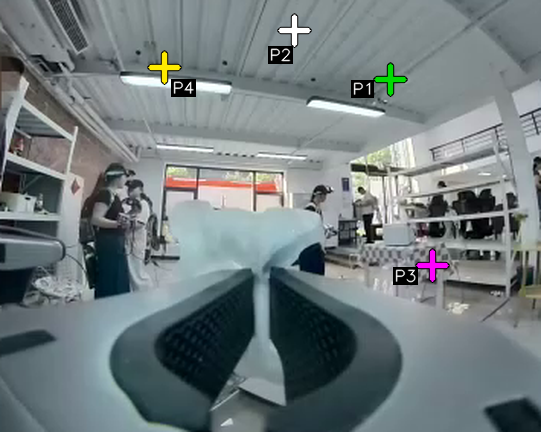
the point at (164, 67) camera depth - 2.2 metres
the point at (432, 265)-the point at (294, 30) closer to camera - the point at (294, 30)
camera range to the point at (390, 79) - 2.4 metres
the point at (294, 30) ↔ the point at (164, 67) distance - 1.6 metres
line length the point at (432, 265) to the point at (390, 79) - 2.3 metres
